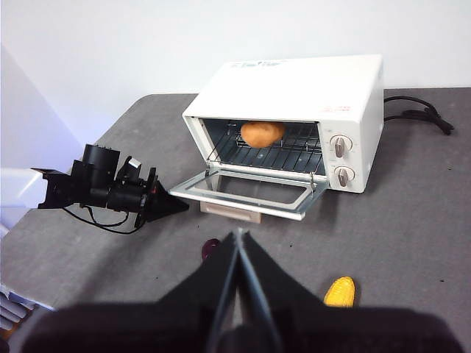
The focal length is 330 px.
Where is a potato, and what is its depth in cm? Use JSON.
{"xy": [263, 132], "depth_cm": 65.6}
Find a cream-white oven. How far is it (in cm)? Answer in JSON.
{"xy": [294, 81], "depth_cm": 64.7}
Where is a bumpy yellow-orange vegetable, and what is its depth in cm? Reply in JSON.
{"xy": [340, 292], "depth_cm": 50.8}
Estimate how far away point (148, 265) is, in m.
0.69
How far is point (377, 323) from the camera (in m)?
0.06
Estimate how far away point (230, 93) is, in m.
0.69
